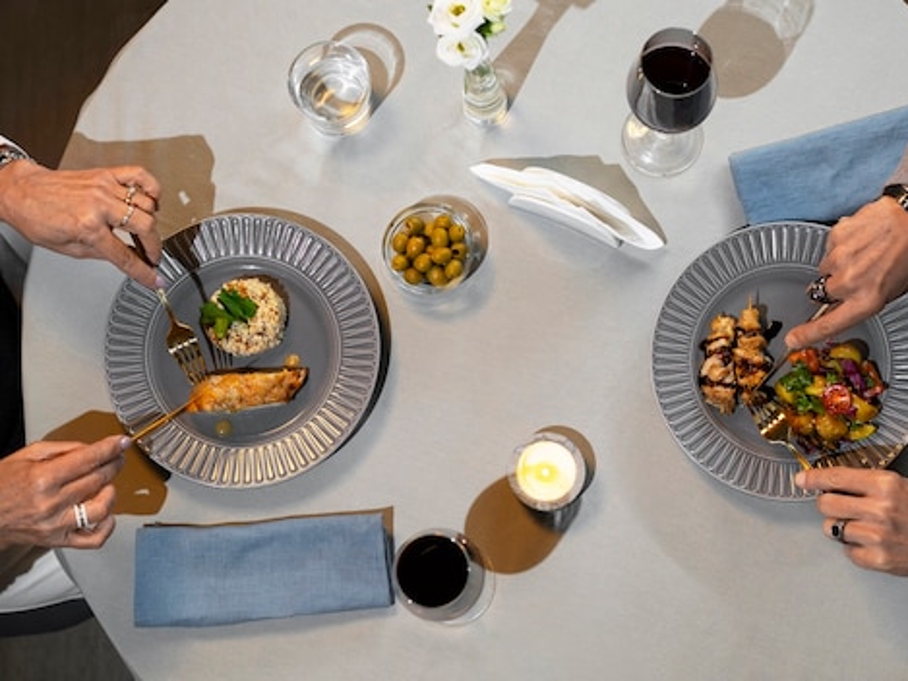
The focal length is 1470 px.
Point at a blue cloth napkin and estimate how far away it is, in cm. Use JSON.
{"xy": [260, 569], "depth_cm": 136.6}
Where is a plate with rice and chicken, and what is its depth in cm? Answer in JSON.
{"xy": [248, 345], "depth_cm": 139.2}
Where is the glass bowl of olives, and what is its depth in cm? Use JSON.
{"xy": [434, 244], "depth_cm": 137.6}
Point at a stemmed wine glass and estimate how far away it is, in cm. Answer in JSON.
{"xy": [668, 101], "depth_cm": 130.3}
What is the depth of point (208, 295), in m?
1.425
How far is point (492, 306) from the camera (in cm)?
140.8
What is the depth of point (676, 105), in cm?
130.6
